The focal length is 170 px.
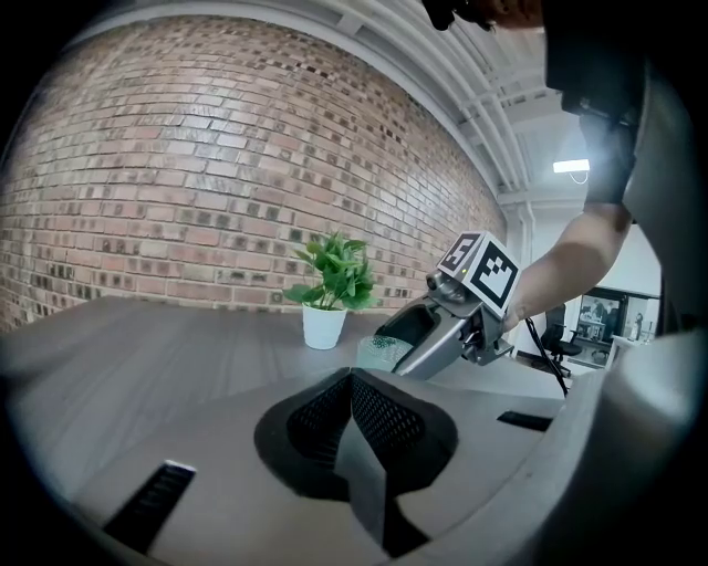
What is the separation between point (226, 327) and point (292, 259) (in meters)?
0.33

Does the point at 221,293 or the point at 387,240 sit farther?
the point at 387,240

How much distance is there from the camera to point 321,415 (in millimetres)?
72

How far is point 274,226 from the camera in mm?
546

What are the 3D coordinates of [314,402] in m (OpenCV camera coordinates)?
(-0.019, 0.059, 0.069)

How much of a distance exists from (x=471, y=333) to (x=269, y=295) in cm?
59.7

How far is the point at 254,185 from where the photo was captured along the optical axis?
487 mm

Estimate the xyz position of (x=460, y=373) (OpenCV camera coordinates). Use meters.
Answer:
(0.249, 0.215, 0.322)

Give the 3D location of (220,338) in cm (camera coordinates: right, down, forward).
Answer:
(-29.4, 12.8, 30.1)

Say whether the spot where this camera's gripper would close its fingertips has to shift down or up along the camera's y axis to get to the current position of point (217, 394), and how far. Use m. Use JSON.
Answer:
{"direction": "down", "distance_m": 0.098}

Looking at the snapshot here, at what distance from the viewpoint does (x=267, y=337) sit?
368 millimetres

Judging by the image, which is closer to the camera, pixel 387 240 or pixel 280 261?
pixel 280 261

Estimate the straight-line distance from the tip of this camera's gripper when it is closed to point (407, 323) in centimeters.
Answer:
14.5

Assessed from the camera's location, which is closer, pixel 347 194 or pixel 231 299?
pixel 231 299

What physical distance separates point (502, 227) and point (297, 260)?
3.23m

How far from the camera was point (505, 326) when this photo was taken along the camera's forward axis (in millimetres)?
147

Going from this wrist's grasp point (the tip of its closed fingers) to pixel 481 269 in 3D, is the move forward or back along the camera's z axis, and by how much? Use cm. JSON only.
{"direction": "forward", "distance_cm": 2.6}

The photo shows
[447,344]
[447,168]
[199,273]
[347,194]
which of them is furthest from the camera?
[447,168]

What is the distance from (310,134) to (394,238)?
0.63 m

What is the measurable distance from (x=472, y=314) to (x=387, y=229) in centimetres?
74.2

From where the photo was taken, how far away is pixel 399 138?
2.630 ft

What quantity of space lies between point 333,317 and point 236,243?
427 mm

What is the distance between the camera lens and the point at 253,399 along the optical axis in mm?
176

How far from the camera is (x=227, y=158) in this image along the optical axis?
41.6cm

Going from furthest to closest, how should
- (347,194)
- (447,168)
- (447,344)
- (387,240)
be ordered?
1. (447,168)
2. (387,240)
3. (347,194)
4. (447,344)

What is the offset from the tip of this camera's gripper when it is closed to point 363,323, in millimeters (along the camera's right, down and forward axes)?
(29, 110, 524)

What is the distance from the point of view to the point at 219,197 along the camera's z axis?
1.417 feet
